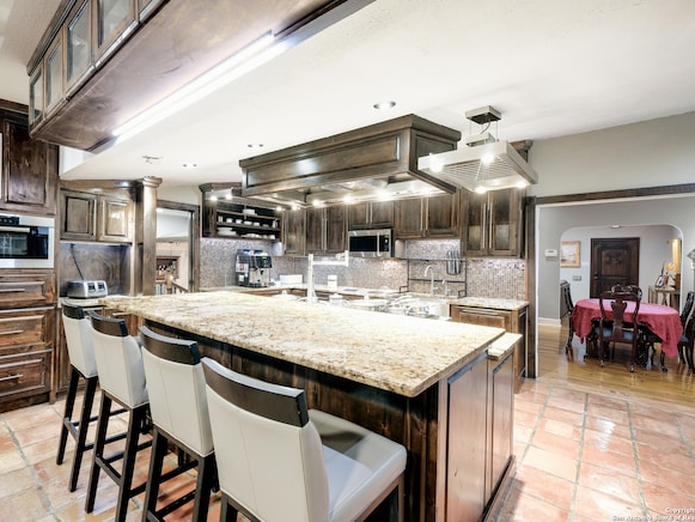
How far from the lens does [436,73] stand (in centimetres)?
185

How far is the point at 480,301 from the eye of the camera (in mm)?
4188

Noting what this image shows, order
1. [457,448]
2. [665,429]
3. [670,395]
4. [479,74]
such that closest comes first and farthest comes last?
1. [457,448]
2. [479,74]
3. [665,429]
4. [670,395]

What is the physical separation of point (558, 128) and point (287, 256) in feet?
14.4

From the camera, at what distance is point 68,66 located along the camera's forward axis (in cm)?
173

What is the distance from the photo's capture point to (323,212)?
18.7 feet

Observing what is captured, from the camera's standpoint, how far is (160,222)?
4.54m

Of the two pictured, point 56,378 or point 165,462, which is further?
point 56,378

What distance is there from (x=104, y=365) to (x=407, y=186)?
2.10m

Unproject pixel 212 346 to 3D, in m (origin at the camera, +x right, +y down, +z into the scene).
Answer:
(-0.79, 0.50, 2.07)

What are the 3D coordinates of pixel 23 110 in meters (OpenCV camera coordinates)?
(-2.80, -1.30, 3.01)

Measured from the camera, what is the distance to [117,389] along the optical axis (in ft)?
5.79

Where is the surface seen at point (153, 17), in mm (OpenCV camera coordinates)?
(-642, -805, 1171)

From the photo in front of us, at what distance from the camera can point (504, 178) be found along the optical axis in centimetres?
237

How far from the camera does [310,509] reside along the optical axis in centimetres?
91

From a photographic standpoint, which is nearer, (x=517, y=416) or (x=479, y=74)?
(x=479, y=74)

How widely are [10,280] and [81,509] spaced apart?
218cm

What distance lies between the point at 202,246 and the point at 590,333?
5517 millimetres

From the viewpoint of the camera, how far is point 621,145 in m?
3.48

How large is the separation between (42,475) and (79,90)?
2.28 metres

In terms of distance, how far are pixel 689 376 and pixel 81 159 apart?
6.67 meters

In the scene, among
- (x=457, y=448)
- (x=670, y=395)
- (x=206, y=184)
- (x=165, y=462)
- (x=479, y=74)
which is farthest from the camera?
(x=206, y=184)
